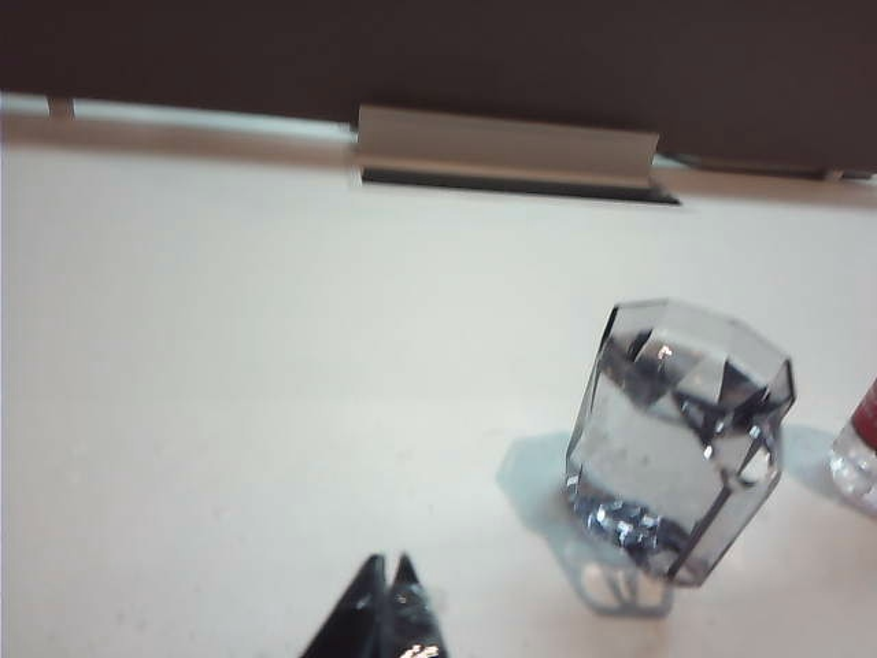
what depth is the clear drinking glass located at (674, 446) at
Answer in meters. About 0.240 m.
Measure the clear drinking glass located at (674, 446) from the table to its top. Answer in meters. Its top is 0.103 m up.
